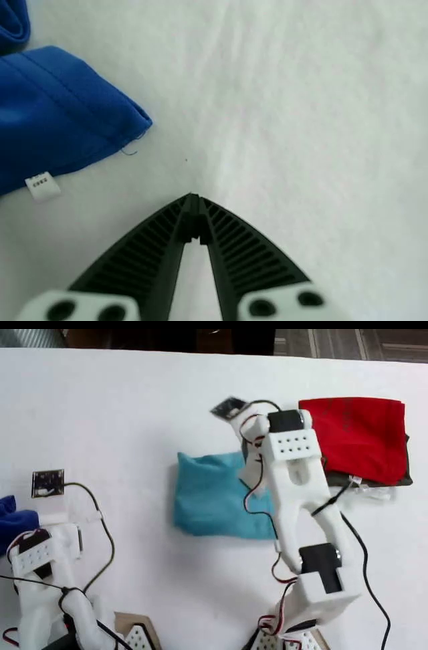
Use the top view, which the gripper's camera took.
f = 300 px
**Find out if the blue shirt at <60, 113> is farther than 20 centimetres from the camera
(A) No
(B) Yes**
A

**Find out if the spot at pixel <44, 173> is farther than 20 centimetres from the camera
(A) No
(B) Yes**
A

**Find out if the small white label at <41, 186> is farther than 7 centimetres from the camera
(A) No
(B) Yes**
B

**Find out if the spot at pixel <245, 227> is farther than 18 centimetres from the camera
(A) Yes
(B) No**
B

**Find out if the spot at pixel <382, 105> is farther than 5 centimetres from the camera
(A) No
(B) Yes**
B

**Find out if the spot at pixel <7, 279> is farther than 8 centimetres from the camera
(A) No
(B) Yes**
B

